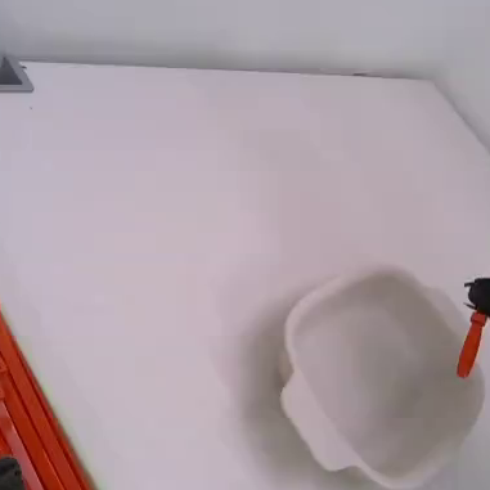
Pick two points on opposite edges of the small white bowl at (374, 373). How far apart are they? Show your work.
Actual size ≈ 15.1 cm
Opposite edges: (319, 286), (441, 467)
Apparent size = √((441 - 319)² + (467 - 286)²) = 218 px
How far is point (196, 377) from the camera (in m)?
0.316
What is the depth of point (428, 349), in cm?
44.2
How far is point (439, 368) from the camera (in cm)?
43.6
